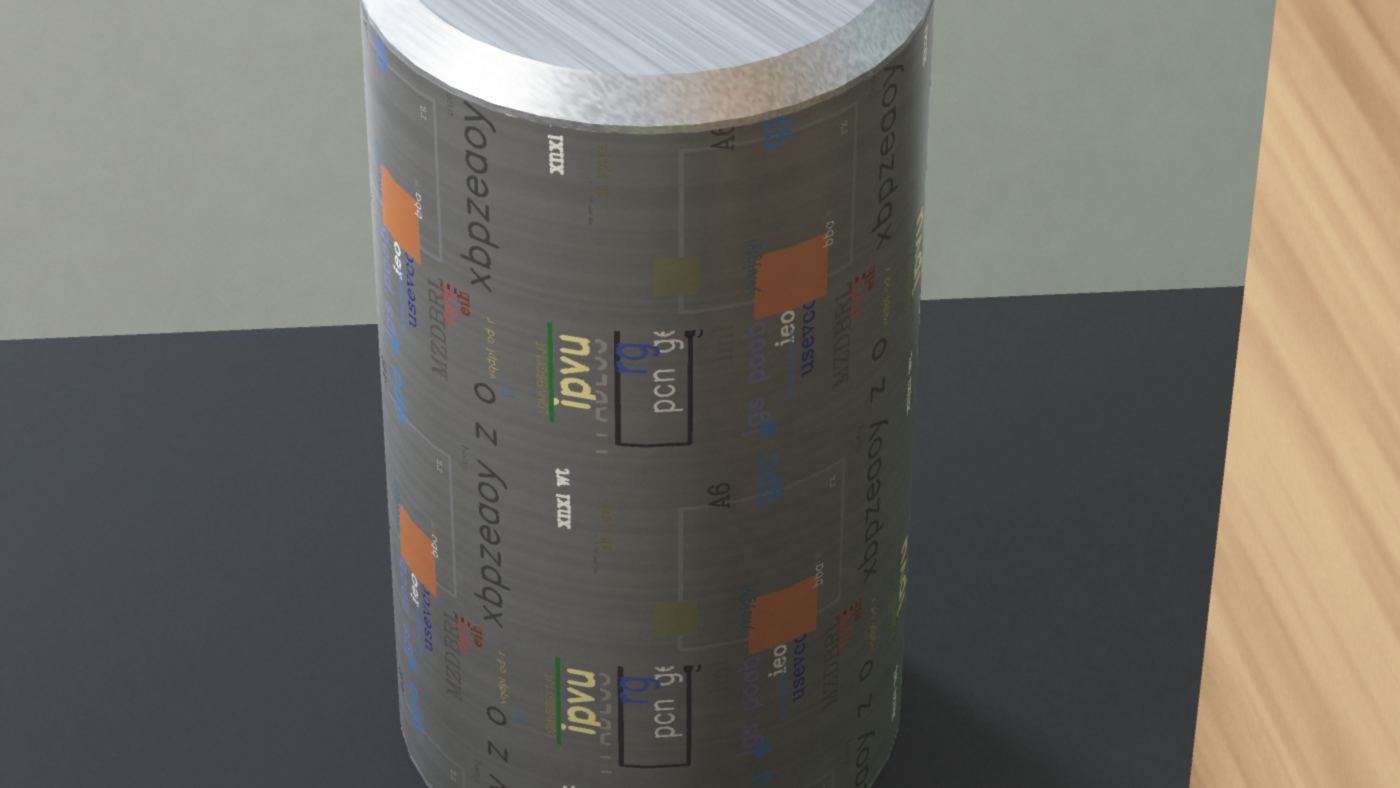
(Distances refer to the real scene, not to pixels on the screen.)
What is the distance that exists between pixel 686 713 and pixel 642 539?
0.028 meters

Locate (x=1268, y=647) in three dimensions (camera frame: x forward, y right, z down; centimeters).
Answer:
(38.4, 5.4, 2.4)

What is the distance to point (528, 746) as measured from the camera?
0.495m

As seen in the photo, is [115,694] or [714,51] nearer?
[714,51]

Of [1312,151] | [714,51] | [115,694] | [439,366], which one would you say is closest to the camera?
[1312,151]

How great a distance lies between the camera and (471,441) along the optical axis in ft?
1.540

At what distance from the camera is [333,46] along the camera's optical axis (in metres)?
0.839

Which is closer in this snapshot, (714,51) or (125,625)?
(714,51)

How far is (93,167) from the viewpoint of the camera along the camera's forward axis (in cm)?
85.3

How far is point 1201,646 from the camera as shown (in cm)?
54.5

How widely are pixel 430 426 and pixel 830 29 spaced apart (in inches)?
2.83

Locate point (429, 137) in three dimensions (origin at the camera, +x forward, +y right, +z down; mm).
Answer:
(447, -30, -29)

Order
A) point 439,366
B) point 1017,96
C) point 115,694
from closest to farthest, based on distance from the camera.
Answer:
point 439,366 < point 115,694 < point 1017,96

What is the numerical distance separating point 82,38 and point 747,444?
401 millimetres

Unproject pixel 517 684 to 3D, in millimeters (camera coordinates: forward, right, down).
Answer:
(489, -22, 35)

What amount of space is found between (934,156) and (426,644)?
387 mm

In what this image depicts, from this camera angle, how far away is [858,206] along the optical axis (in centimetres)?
45.3

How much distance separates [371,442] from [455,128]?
14.2 centimetres

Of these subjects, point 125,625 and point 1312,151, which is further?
point 125,625

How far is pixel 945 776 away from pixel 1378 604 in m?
0.178

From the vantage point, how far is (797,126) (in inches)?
17.27

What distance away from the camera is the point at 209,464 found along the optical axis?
1.884 ft

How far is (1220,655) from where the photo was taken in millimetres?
399
